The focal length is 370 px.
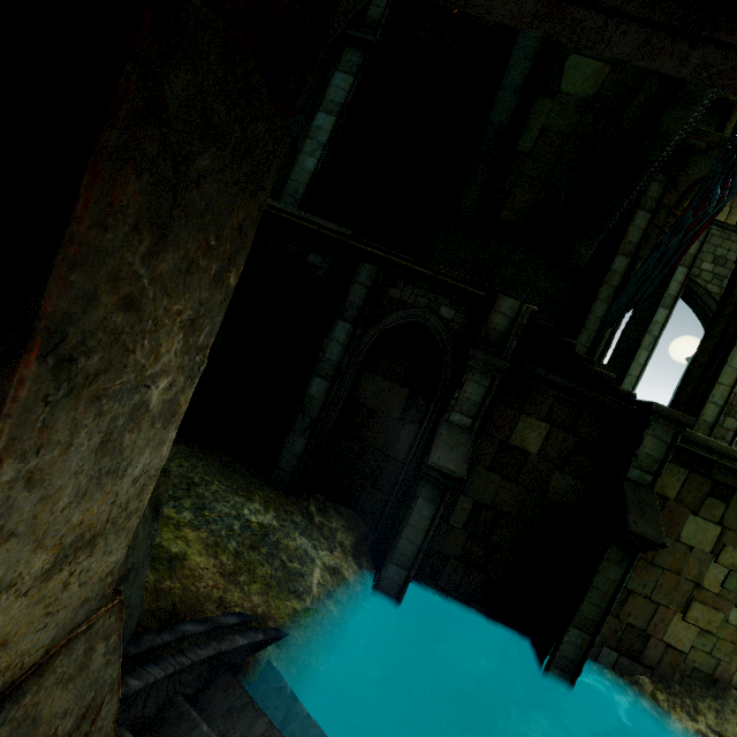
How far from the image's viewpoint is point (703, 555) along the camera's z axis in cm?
724

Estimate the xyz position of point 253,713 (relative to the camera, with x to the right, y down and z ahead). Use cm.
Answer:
(-118, 354, 378)

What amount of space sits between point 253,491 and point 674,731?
28.9 ft

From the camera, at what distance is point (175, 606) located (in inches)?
172

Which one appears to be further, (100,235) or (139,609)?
(139,609)

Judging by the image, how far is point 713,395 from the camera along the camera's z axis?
9.10 m

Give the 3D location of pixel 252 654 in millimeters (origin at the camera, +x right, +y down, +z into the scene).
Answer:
(-1449, 3583, 4613)

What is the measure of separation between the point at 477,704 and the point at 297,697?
3.44 meters

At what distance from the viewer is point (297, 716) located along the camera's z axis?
4.19m

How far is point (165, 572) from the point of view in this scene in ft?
15.1

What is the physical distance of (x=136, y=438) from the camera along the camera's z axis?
110cm

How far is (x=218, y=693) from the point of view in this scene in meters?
3.82

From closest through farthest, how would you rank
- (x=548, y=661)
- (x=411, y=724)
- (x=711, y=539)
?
(x=411, y=724) → (x=548, y=661) → (x=711, y=539)

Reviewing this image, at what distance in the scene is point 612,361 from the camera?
13328 millimetres

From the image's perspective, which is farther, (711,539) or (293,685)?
(711,539)

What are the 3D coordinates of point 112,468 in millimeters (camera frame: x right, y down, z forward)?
(-730, 284, 1050)

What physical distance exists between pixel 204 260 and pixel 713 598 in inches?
420

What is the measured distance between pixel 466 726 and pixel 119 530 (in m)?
6.98

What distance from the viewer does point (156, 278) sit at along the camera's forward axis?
0.91 m

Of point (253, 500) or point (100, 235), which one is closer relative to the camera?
point (100, 235)

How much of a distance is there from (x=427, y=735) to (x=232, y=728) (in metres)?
3.18

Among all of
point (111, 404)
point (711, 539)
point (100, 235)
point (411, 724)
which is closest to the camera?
point (100, 235)

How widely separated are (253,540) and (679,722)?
8.50 m
